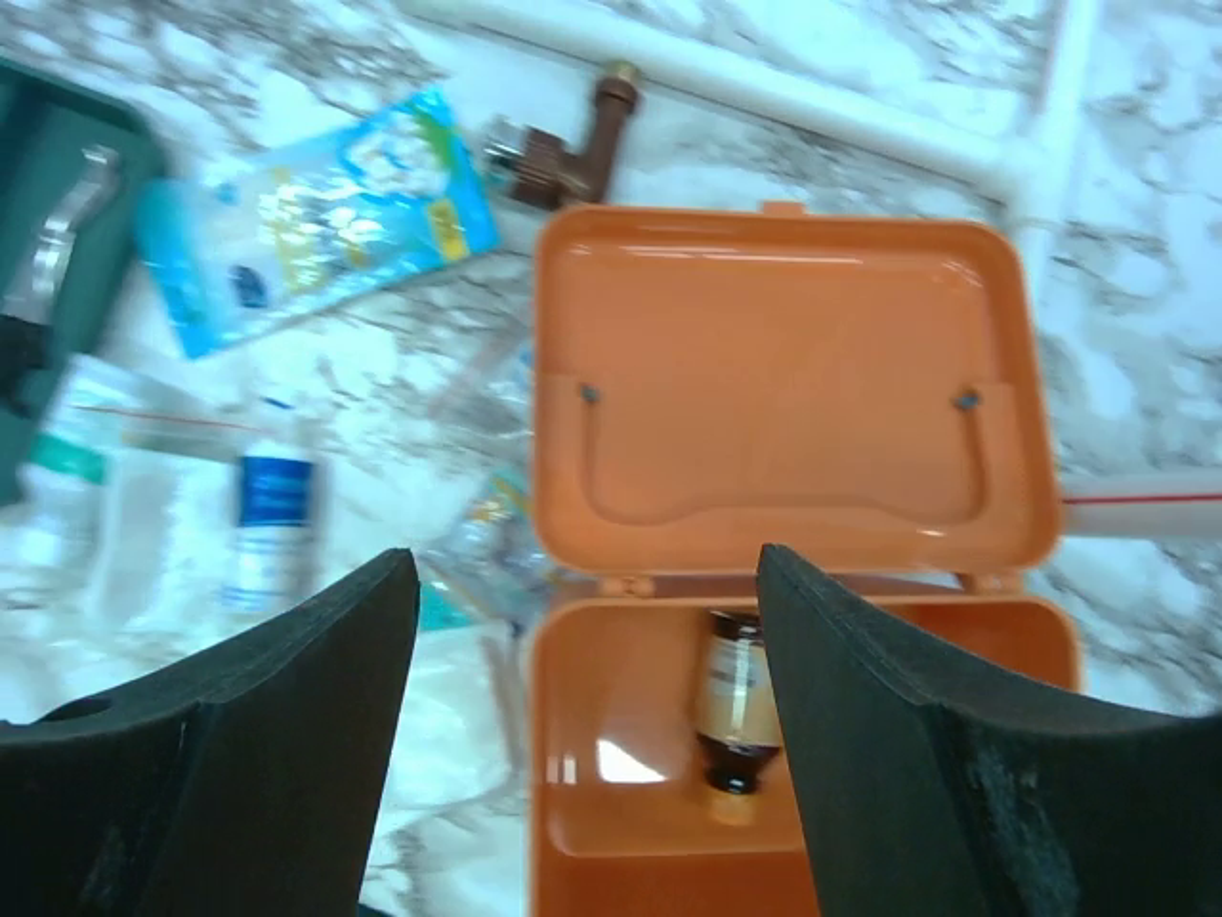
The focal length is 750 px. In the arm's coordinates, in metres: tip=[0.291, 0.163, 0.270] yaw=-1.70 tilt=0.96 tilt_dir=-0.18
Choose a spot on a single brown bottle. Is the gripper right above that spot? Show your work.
Single brown bottle: pixel (737, 698)
Going straight down, the gripper lands at: (574, 547)
Error right in the image ~ 0.079 m
Error up in the image ~ -0.073 m
Image right, in the arm's axes = (cos(yaw), sin(yaw)) = (cos(-1.70), sin(-1.70)) = (-0.129, -0.992)
Image up, in the arm's axes = (-sin(yaw), cos(yaw)) = (0.992, -0.129)
Move = error right * image right + error up * image up = 0.079 * (-0.129, -0.992) + (-0.073) * (0.992, -0.129) = (-0.083, -0.069) m
Target = tip + move = (0.291, 0.163) + (-0.083, -0.069) = (0.208, 0.094) m
Distance to move = sqrt((-0.083)**2 + (-0.069)**2) = 0.108 m
Lined up (within 0.02 m)? 0.108 >= 0.02, so no
